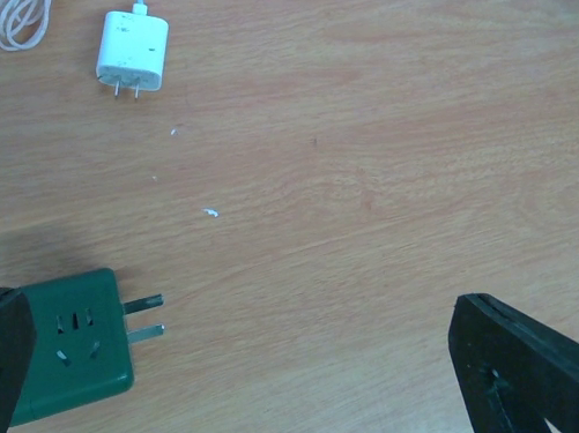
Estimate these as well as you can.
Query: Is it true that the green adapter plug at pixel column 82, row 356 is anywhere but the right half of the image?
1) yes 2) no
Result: 1
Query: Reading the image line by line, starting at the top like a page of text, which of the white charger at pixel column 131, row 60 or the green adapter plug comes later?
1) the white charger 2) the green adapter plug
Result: 2
